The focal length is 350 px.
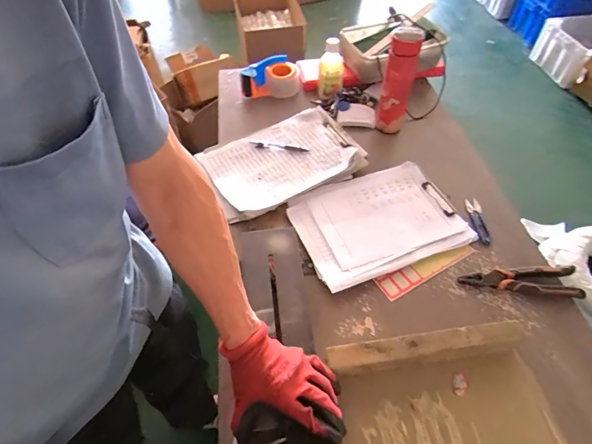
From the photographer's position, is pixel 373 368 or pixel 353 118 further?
pixel 353 118

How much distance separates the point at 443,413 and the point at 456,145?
0.59m

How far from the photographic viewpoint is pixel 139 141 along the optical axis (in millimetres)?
301

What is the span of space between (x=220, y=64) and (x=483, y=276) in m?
1.74

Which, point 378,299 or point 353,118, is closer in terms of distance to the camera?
point 378,299

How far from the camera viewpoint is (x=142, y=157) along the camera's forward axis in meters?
0.32

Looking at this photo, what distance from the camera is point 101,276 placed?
0.31 metres

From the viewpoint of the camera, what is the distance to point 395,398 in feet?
1.63

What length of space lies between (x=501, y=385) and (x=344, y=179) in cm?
44.7

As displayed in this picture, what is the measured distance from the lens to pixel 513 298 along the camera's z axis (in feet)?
1.89

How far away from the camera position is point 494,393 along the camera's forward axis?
1.650 feet

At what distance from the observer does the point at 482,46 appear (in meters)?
2.12

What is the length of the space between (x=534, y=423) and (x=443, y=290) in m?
0.21

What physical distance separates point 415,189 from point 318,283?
292 millimetres

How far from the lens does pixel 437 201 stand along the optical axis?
70.1cm

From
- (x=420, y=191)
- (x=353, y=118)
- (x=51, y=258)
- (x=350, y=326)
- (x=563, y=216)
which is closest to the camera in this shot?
(x=51, y=258)

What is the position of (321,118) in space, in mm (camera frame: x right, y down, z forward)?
(61, -248, 843)

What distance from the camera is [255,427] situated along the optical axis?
0.44 m

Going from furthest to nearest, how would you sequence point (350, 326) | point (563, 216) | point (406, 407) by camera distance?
point (563, 216) > point (350, 326) > point (406, 407)

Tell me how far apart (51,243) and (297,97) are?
835mm

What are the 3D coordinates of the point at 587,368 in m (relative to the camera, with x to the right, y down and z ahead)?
(0.416, 0.210, 0.502)

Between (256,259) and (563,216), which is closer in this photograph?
(256,259)

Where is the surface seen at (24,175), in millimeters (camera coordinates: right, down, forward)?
(-158, -27, 205)
